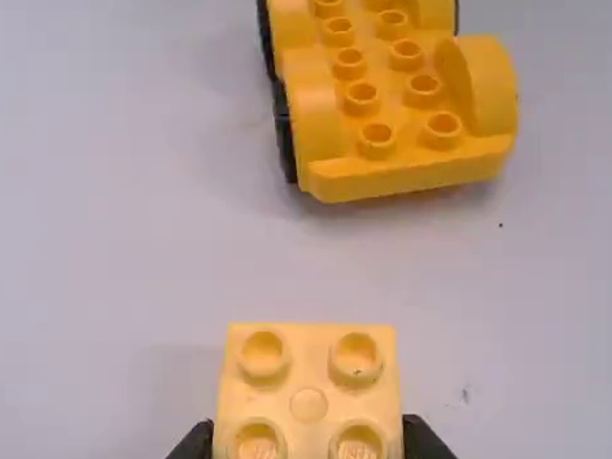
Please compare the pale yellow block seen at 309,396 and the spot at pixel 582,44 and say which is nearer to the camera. the pale yellow block seen at 309,396
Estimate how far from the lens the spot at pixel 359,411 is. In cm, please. approximately 8.5 centimetres
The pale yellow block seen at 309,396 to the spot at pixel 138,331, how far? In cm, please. approximately 5.2 centimetres
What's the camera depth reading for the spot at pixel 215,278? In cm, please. approximately 12.7 centimetres
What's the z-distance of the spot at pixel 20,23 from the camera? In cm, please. approximately 20.8 centimetres
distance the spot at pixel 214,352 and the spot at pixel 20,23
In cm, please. approximately 17.3 centimetres
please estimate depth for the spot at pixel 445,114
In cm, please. approximately 12.5 centimetres
